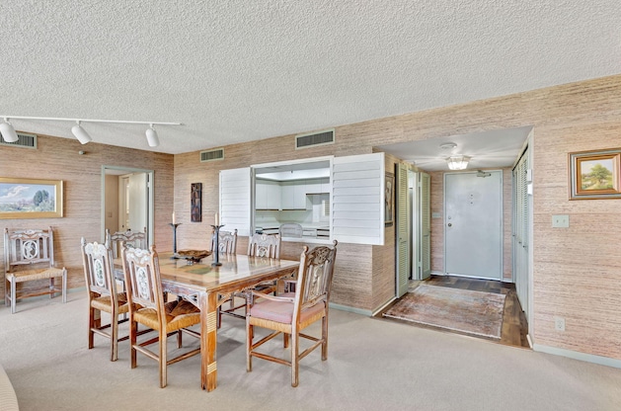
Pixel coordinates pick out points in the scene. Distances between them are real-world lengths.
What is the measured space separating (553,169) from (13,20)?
4064mm

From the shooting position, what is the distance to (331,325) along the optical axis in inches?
138

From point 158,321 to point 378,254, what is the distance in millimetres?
2628

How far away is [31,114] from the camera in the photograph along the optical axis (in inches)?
135

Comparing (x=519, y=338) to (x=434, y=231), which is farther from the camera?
(x=434, y=231)

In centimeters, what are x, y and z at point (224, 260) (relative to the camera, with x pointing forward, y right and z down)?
(335, -93, 59)

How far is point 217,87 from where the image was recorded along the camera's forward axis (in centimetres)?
276

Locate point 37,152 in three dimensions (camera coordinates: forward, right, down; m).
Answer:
(4.46, -3.96, -0.76)

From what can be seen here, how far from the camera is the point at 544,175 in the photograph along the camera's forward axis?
2832 millimetres

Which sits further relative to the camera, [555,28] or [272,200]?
[272,200]

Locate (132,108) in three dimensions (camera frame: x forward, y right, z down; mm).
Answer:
(3281, -1893, -1035)

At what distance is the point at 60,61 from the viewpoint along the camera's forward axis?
7.38 ft

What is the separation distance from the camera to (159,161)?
231 inches

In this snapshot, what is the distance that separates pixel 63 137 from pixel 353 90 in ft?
14.9

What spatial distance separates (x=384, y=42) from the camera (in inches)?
80.1

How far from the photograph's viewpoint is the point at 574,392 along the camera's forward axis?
2.23m

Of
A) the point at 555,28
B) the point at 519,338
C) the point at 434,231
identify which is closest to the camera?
the point at 555,28

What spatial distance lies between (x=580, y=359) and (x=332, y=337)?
215cm

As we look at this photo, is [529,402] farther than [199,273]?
No

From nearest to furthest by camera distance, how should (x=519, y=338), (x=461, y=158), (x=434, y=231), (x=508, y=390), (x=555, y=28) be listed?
(x=555, y=28), (x=508, y=390), (x=519, y=338), (x=461, y=158), (x=434, y=231)

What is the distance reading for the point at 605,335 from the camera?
260 cm

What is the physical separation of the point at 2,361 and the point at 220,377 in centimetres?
195

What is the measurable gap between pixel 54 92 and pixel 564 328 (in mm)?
5041
